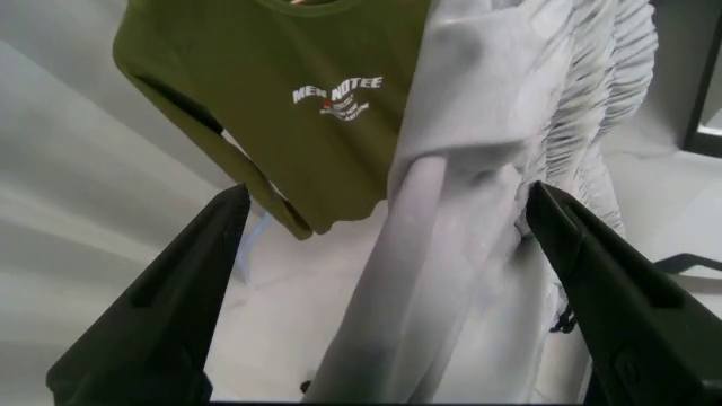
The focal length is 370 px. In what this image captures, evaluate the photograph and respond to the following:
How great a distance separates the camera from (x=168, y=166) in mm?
993

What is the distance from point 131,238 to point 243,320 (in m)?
0.503

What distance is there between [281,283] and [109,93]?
0.769 meters

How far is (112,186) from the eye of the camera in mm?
892

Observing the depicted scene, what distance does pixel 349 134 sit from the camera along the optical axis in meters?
0.583

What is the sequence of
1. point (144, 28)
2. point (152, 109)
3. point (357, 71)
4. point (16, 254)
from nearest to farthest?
1. point (144, 28)
2. point (357, 71)
3. point (16, 254)
4. point (152, 109)

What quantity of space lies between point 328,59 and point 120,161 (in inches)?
27.60

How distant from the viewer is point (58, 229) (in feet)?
2.712

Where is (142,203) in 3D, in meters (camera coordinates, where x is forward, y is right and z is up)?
(0.963, -0.581, 0.000)

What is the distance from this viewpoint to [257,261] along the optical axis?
1356 mm

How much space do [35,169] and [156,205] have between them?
0.300m

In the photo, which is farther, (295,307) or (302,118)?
(295,307)

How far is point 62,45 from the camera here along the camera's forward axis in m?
0.728

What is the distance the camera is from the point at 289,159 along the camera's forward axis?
1.929ft

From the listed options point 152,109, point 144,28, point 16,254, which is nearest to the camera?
point 144,28

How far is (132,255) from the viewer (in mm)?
999

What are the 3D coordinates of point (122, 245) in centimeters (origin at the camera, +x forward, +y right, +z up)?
(94.5, -62.5, -11.0)

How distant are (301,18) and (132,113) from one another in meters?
0.669

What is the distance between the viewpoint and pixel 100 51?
0.783m

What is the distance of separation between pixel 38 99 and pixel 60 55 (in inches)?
3.88

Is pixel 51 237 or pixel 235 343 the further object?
pixel 235 343

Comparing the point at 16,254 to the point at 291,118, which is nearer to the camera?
the point at 291,118

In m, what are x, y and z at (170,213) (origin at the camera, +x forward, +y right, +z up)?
(1.065, -0.558, -0.030)
